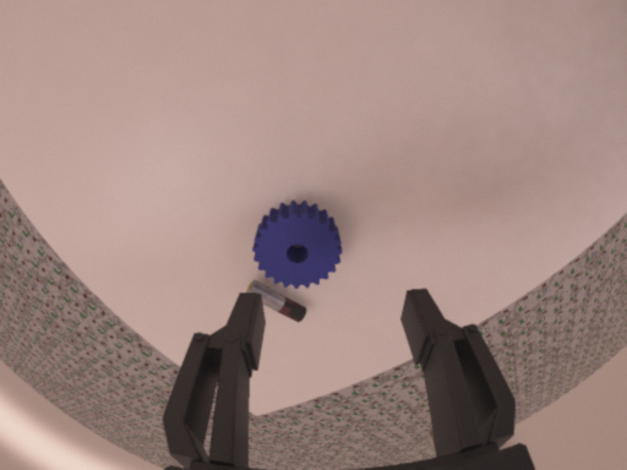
Which is closer to where the photo was taken from, the surface at (459,142) or the battery located at (278,301)? Answer: the surface at (459,142)
Which is closer to where the photo was taken from, the surface at (620,187) or the surface at (559,116)? Answer: the surface at (559,116)
Which is closer to where the photo was taken from, the surface at (523,348) or the surface at (521,52)? Answer: the surface at (521,52)
Could you work out the distance between the gear located at (298,233) and the surface at (620,187)? Answer: 13.8 inches
At what distance from the camera does the gear located at (298,233) appear? Answer: 7.4 inches
Give me the range from the camera to the surface at (369,14). Answer: 5.5 inches
how far is the surface at (459,142) from the battery located at (278,301) in real life Answer: 7.0 inches
